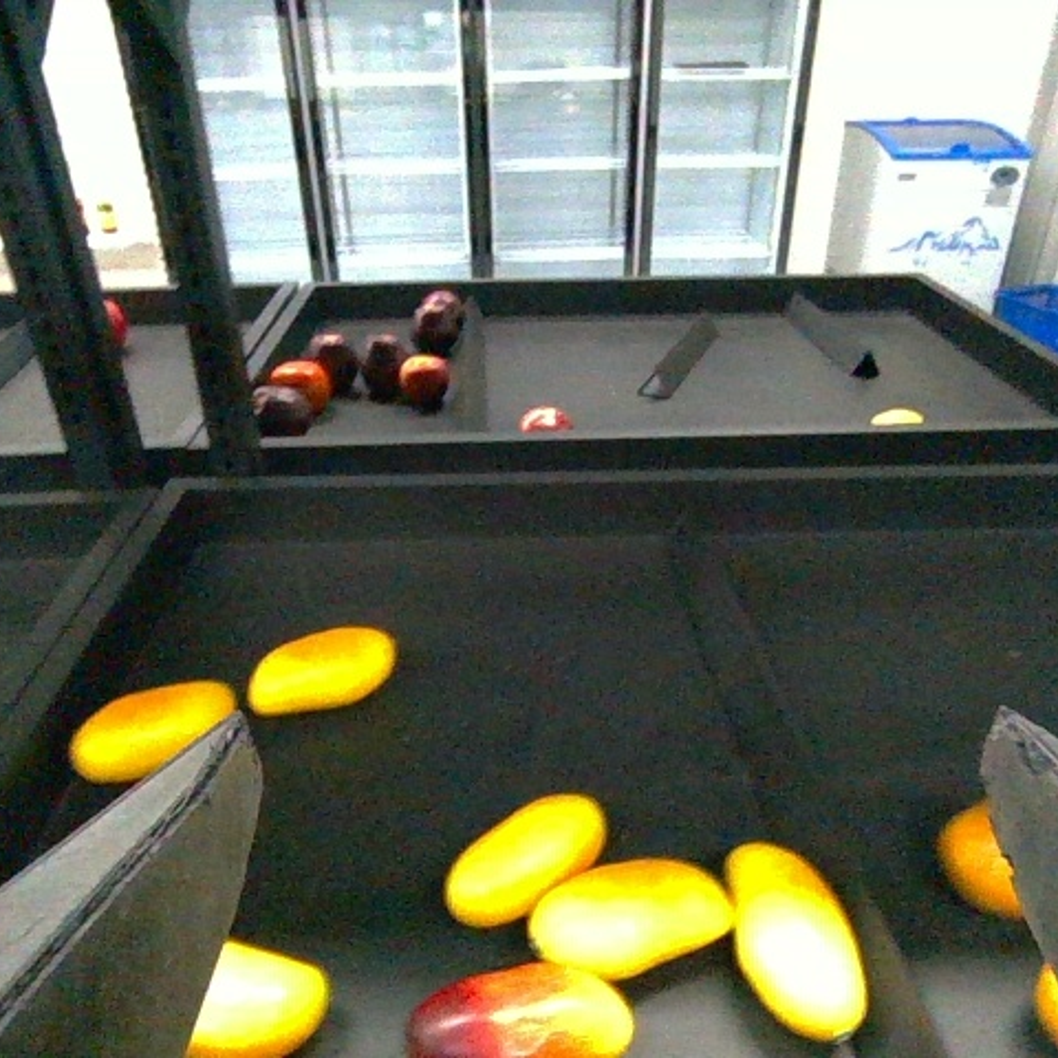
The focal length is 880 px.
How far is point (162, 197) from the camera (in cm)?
84.0
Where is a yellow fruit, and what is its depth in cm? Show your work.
Location: (552, 838)
Endpoints: (452, 914), (596, 805)
Size in pixels = sqrt((596 - 452)^2 + (914 - 805)^2) = 181 px
True size ≈ 11.7 cm
Depth = focal length * true size / size in pixels = 880 * 11.7 / 181 = 56.9 cm
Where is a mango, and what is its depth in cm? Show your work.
Location: (629, 915)
Endpoints: (538, 953), (715, 879)
Size in pixels = sqrt((715 - 538)^2 + (953 - 879)^2) = 192 px
True size ≈ 11.8 cm
Depth = focal length * true size / size in pixels = 880 * 11.8 / 192 = 54.1 cm
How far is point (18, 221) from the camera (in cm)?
77.5
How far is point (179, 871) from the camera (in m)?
0.082
